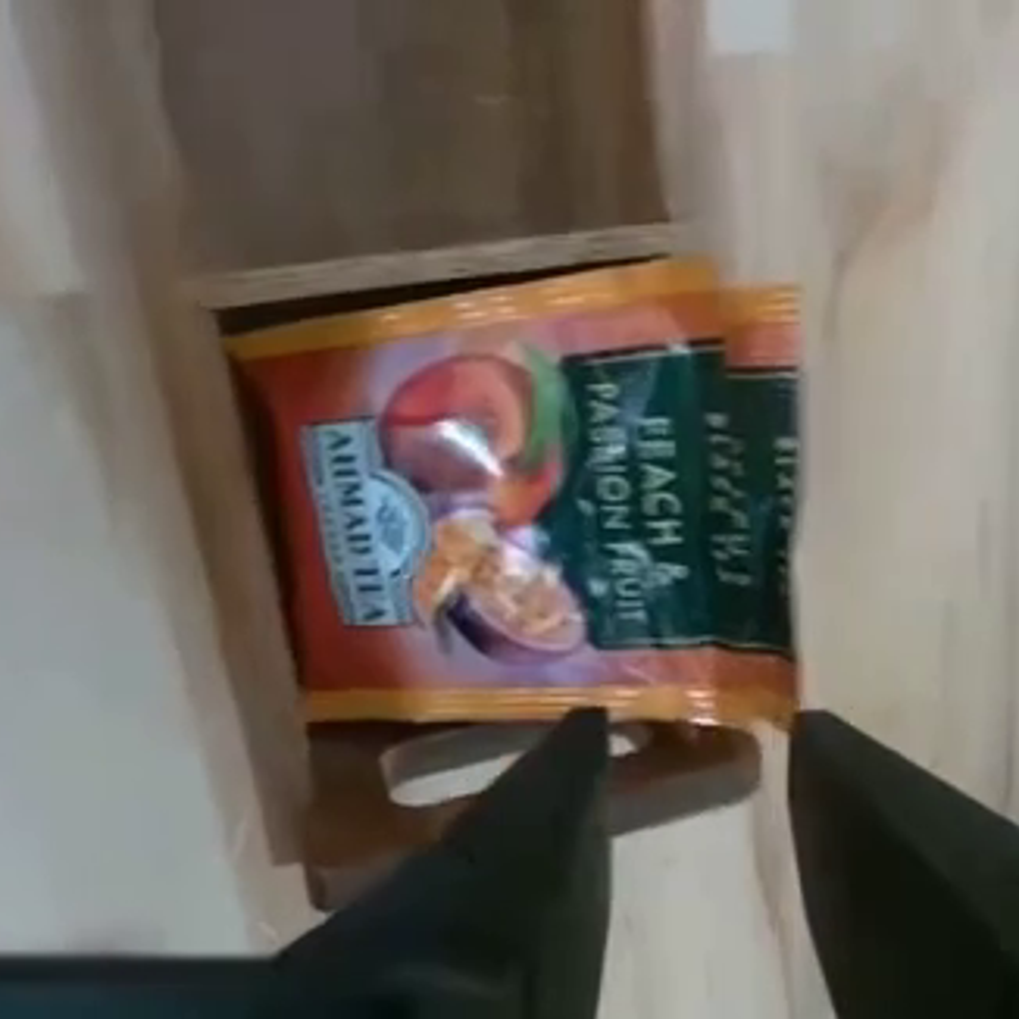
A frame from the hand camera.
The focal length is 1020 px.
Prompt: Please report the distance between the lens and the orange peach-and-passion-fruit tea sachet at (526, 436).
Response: 140 millimetres

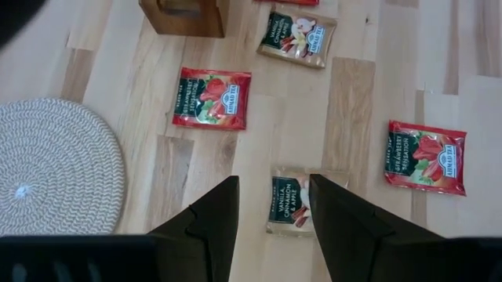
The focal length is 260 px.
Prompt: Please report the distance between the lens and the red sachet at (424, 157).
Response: 248 millimetres

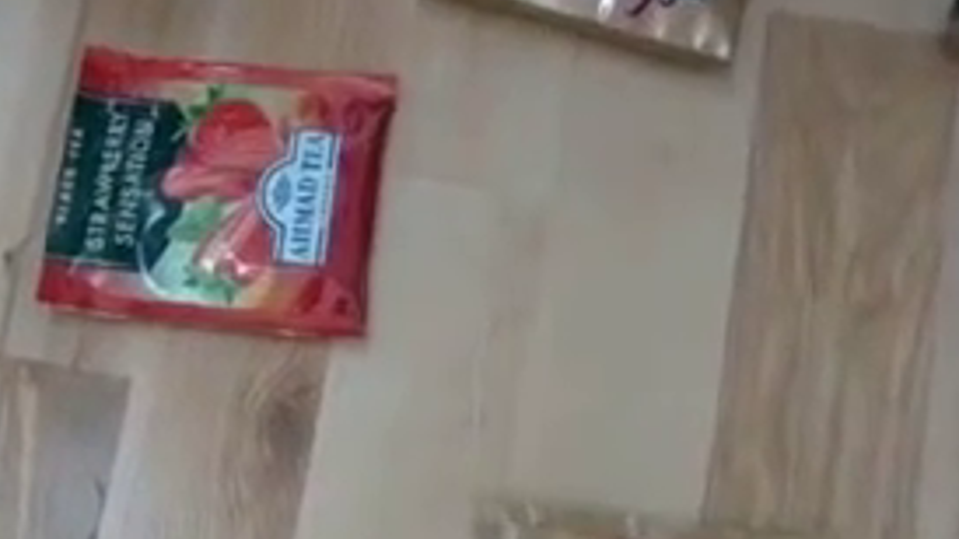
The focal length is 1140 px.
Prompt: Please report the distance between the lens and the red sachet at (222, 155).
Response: 265 millimetres

